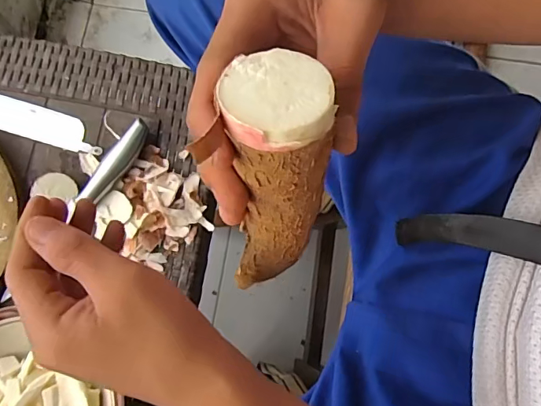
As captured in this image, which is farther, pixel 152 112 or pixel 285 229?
pixel 152 112

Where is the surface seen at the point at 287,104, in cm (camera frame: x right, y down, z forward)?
(0.6, -3.4, 15.9)

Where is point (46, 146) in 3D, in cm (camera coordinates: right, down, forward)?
(-23.8, -6.0, 46.7)

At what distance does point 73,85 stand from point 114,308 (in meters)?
0.365

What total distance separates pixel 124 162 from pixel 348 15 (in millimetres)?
317

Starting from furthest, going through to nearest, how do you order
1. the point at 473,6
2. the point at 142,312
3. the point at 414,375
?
the point at 414,375
the point at 473,6
the point at 142,312

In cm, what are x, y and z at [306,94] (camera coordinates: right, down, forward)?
(1.2, -3.8, 16.1)

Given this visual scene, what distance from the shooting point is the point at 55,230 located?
21.4cm

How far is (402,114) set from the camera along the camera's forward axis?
0.332m

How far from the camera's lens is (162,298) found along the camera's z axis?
21.1 centimetres

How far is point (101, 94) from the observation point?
0.484 m

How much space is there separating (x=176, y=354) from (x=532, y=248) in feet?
0.731

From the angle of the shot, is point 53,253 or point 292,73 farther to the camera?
point 53,253

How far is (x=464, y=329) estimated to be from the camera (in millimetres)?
315

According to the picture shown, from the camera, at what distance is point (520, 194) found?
1.066ft

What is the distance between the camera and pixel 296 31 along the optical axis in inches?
7.94

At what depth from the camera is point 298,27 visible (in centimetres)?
20.1

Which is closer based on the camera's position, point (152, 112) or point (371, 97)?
point (371, 97)

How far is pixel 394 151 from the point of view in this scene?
34.2cm

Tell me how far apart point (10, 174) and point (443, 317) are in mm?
419

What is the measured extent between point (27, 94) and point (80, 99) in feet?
0.194

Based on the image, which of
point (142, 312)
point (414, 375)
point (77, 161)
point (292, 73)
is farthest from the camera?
point (77, 161)

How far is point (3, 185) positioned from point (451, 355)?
1.400 ft
